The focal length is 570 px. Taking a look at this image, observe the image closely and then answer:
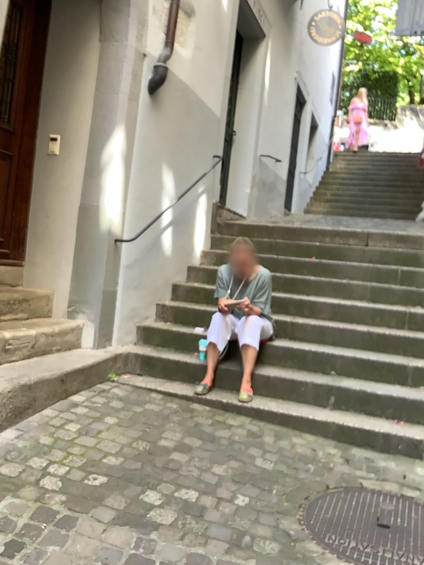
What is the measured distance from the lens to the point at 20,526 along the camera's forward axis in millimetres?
2201

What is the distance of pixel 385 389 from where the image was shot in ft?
12.4

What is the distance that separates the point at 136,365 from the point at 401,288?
7.78ft

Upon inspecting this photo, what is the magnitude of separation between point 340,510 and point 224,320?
65.5 inches

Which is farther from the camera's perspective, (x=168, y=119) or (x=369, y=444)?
(x=168, y=119)

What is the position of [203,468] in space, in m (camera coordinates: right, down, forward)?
(-0.04, 0.91, 2.82)

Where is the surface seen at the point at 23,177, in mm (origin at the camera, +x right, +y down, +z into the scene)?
(-1418, -789, 4284)

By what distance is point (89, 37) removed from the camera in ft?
13.7

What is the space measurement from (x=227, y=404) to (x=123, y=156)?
191cm

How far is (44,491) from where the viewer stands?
2.42 metres

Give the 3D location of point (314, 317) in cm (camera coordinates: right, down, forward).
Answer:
(82, 28, 458)

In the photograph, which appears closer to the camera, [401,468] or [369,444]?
[401,468]

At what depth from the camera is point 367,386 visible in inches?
151

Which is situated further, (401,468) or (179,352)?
(179,352)

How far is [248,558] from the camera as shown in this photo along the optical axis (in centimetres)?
215

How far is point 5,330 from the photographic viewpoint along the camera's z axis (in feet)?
11.2

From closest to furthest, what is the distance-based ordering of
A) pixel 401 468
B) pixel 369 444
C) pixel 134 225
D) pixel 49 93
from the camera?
1. pixel 401 468
2. pixel 369 444
3. pixel 49 93
4. pixel 134 225

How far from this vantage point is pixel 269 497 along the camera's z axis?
104 inches

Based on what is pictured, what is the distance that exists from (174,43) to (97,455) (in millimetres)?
3359

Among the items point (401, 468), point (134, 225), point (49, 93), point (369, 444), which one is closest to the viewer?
point (401, 468)

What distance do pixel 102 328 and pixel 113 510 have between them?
2.08 meters

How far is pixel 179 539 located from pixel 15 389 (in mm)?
1233

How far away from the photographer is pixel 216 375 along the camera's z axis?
13.6 feet
